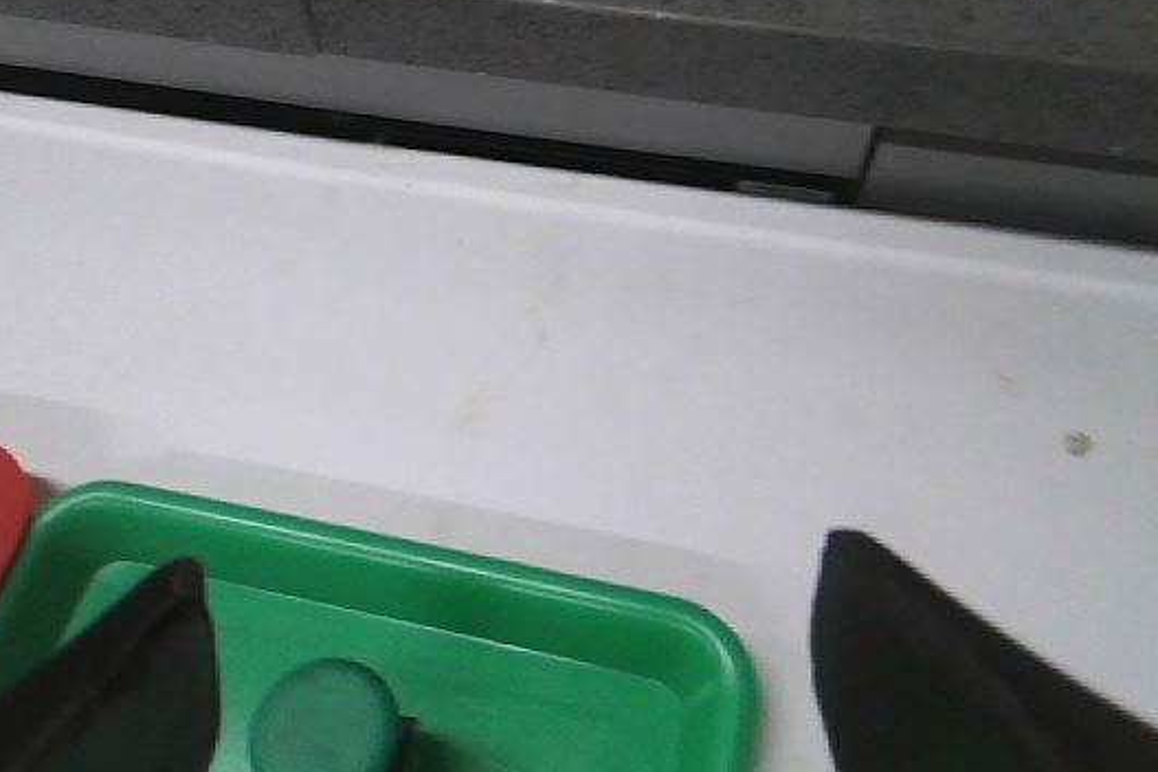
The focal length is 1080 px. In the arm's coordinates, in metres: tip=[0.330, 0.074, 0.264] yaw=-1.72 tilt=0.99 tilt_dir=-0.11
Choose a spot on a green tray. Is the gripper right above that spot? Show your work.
Green tray: at (684, 623)
Where the gripper would land: below the image
Error right in the image ≈ 0.037 m
Error up in the image ≈ 0.082 m
Image right, in the arm's axes = (cos(yaw), sin(yaw)) = (cos(-1.72), sin(-1.72)) = (-0.149, -0.989)
Image up, in the arm's axes = (-sin(yaw), cos(yaw)) = (0.989, -0.149)
Move = error right × image right + error up × image up = 0.037 × (-0.149, -0.989) + 0.082 × (0.989, -0.149) = (0.076, -0.049) m
New position = tip + move = (0.330, 0.074) + (0.076, -0.049) = (0.406, 0.025) m
Distance to move = √(0.076² + (-0.049)²) = 0.090 m
Lined up (within 0.02 m)? 0.090 ≥ 0.02, so no
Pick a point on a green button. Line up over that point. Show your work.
Green button: at (326, 742)
Where the gripper would land: below the image
Error right in the image ≈ -0.060 m
Error up in the image ≈ 0.035 m
Image right, in the arm's axes = (cos(yaw), sin(yaw)) = (cos(-1.72), sin(-1.72)) = (-0.149, -0.989)
Image up, in the arm's axes = (-sin(yaw), cos(yaw)) = (0.989, -0.149)
Move = error right × image right + error up × image up = -0.060 × (-0.149, -0.989) + 0.035 × (0.989, -0.149) = (0.044, 0.054) m
New position = tip + move = (0.330, 0.074) + (0.044, 0.054) = (0.374, 0.128) m
Distance to move = √(0.044² + 0.054²) = 0.070 m
Already lined up (within 0.02 m)? 0.070 ≥ 0.02, so no
